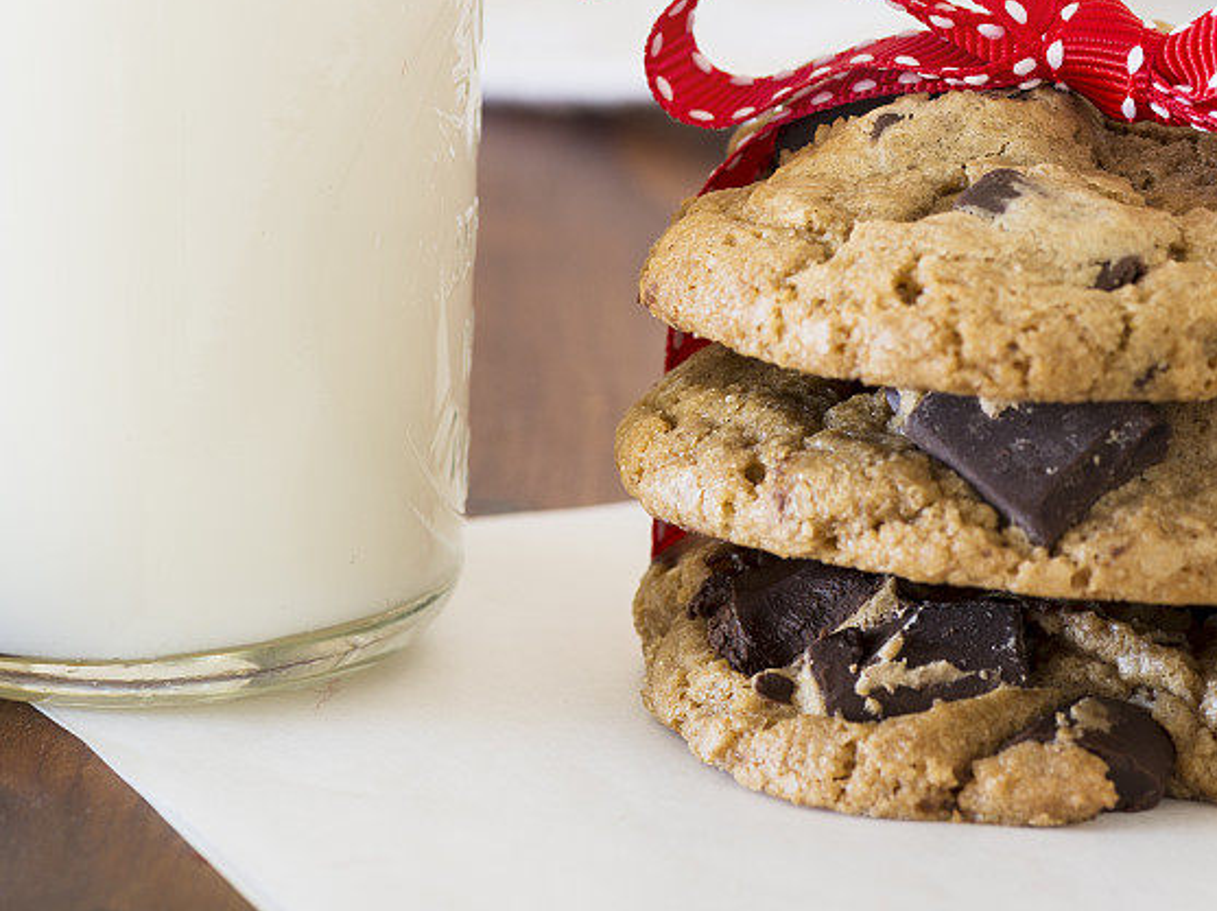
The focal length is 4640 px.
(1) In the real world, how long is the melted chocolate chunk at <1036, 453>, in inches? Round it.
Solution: I'd say 1in.
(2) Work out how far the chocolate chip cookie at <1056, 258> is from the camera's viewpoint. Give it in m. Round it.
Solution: 0.43m or so.
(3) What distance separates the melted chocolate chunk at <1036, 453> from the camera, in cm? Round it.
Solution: I'd estimate 42cm.
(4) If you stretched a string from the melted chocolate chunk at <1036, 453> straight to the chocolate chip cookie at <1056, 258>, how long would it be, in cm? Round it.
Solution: roughly 2cm
